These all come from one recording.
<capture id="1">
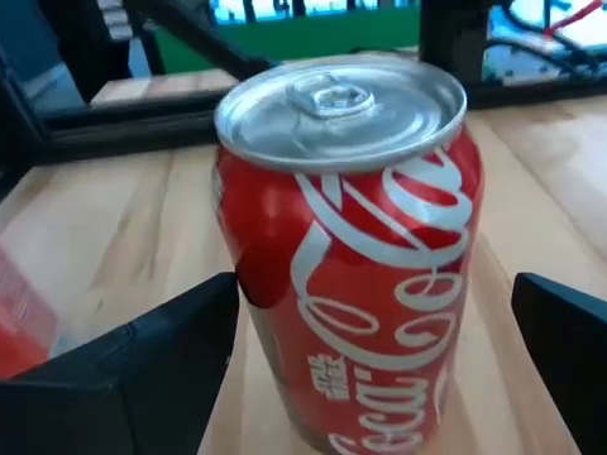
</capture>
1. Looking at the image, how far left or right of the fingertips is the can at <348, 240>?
1.0 centimetres to the left
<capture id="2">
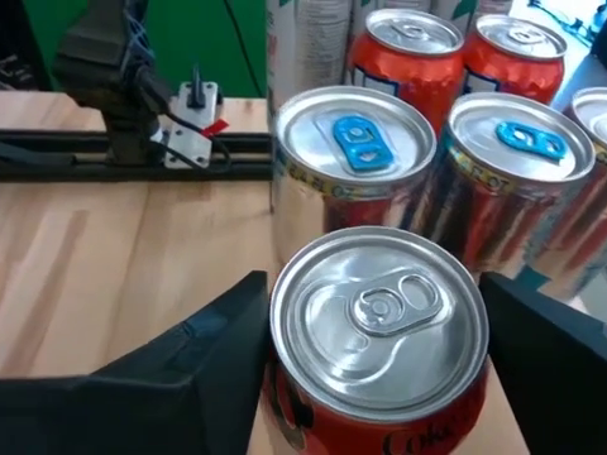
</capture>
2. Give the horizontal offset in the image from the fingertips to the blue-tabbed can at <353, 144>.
0.9 centimetres to the left
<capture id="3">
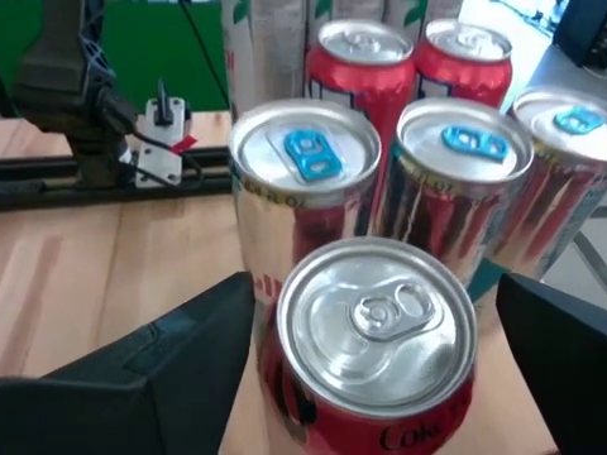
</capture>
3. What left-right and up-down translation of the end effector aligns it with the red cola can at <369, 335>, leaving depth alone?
0.5 centimetres to the left; 0.9 centimetres down
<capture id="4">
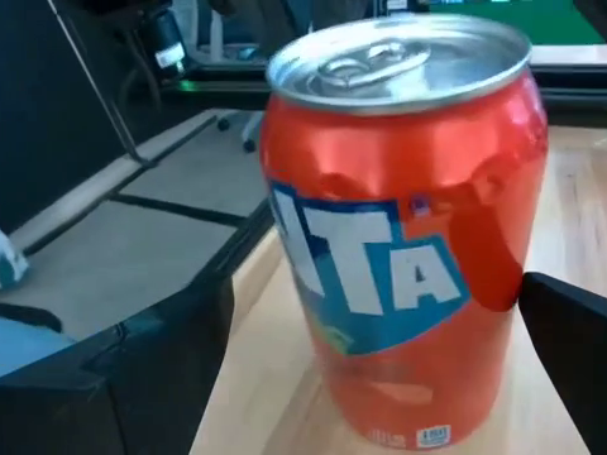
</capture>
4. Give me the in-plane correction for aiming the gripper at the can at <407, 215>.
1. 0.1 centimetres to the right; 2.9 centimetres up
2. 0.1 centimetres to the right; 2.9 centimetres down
1.
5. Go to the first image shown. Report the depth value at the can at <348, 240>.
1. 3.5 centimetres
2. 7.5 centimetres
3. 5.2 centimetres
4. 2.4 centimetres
2.
